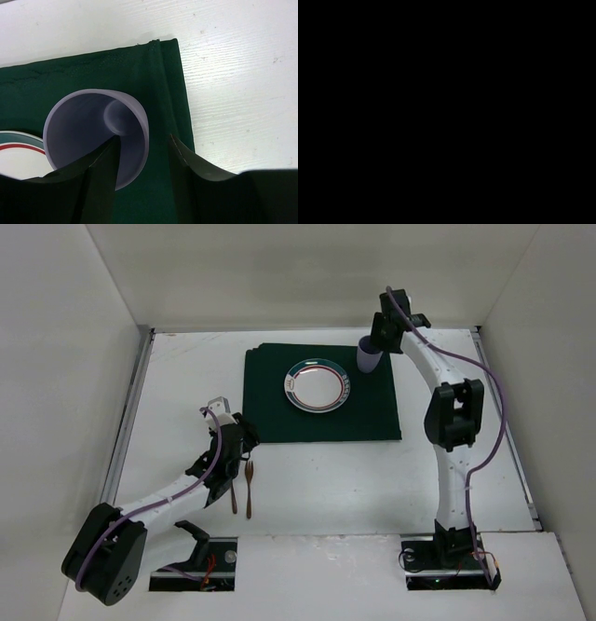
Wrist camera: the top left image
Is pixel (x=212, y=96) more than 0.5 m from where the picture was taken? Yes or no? no
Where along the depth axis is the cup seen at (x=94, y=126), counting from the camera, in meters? roughly 0.205 m
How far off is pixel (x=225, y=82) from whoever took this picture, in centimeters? roughly 23.0 cm
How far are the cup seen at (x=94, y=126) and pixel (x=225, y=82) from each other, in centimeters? roughly 16.8 cm
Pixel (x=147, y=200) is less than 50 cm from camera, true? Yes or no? yes
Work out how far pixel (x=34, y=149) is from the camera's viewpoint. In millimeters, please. roughly 241 mm
